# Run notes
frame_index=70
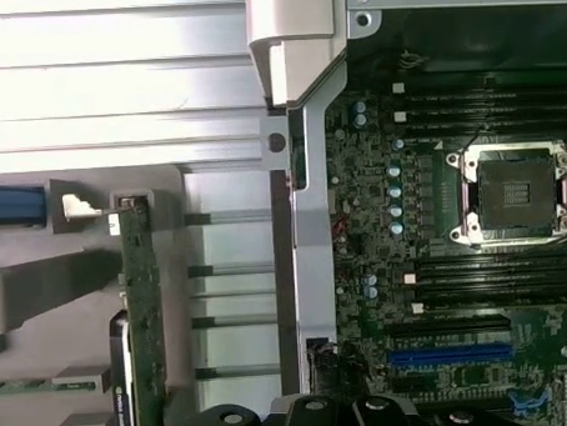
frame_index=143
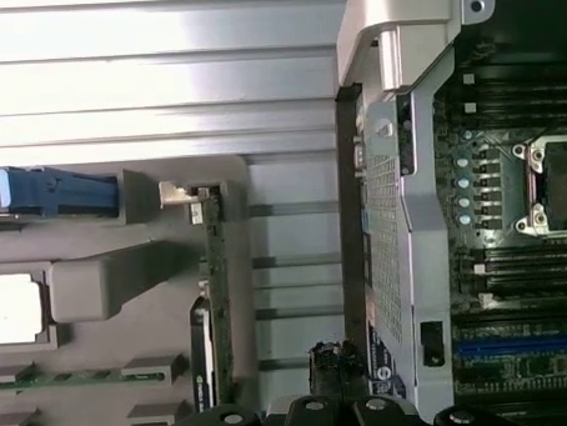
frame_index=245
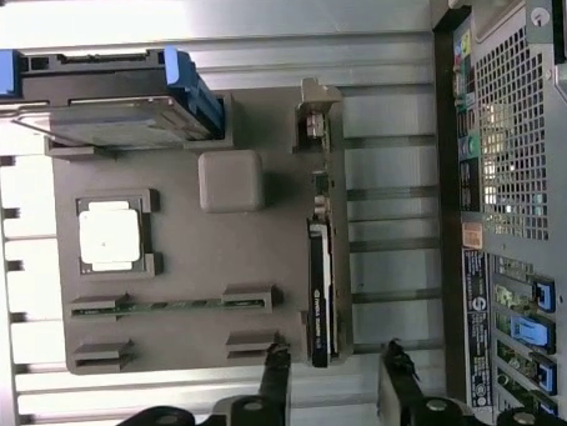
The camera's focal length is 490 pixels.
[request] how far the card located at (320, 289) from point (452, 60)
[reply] Approx. 197 millimeters.
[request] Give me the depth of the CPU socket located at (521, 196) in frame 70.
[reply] Approx. 352 millimeters.
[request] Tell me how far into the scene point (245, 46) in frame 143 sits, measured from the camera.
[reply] Approx. 376 millimeters.
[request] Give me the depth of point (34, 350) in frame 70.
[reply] Approx. 380 millimeters.
